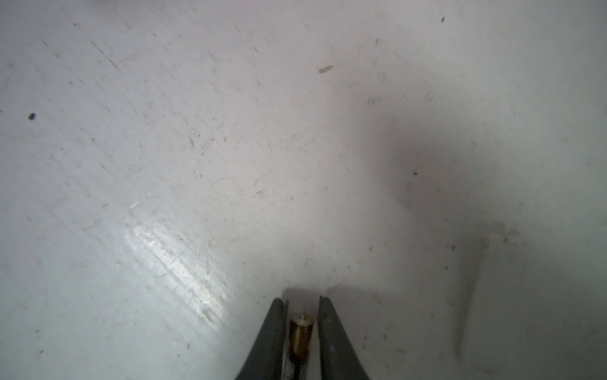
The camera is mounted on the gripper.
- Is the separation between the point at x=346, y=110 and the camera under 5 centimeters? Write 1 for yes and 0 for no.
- 0
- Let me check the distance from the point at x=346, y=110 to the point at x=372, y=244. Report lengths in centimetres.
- ~6.4 centimeters
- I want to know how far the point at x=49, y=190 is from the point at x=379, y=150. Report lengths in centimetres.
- ~15.0 centimeters
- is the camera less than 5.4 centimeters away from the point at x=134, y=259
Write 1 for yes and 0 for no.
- 0
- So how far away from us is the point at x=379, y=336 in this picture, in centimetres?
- ~10.1 centimeters
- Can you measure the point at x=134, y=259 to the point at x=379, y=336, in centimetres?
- ~11.6 centimeters
